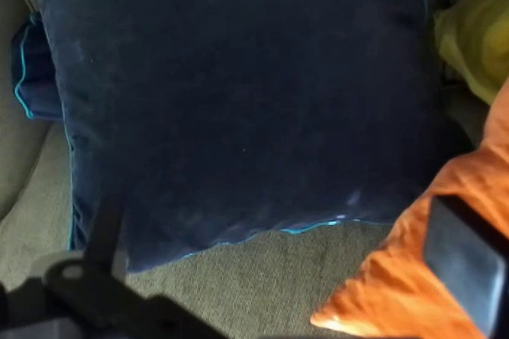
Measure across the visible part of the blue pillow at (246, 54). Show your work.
Actual size ≈ 36.6 cm
Endpoints: (59, 91), (423, 20)
Size in the image = √((423 − 59)² + (91 − 20)²) = 371 px
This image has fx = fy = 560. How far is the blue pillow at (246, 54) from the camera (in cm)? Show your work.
Depth = focal length × actual size ÷ size in the image = 560 × 36.6 ÷ 371 = 55.2 cm
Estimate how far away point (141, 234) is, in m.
0.538
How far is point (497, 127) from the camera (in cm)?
42.1
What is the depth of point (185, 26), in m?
0.514
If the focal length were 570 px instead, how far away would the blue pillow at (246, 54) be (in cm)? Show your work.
Depth = focal length × actual size ÷ size in the image = 570 × 36.6 ÷ 371 = 56.2 cm
